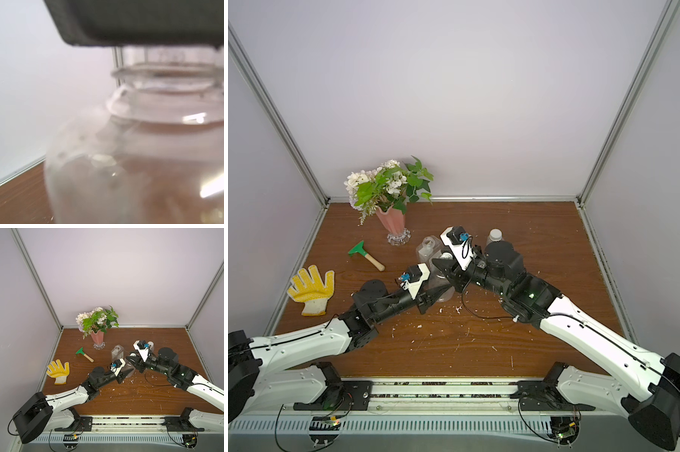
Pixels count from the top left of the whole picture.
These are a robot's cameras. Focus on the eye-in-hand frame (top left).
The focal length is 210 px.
**How far does the camera sit from the spot at pixel (71,102)? Roughly is fine.**
0.68 metres

**At what distance from the camera does the spot at pixel (32,218) appear? Roughly is fine.**
0.44 metres

**What's the z-distance of the spot at pixel (35,130) from the camera? Roughly is fine.**
0.62 metres

**Length of the straight line joining the spot at pixel (75,114) and the spot at pixel (19,8)? Roughly is fine.**
0.28 metres

**How far does the spot at pixel (19,8) lie from the point of view of this shot? Roughly is fine.**
0.55 metres

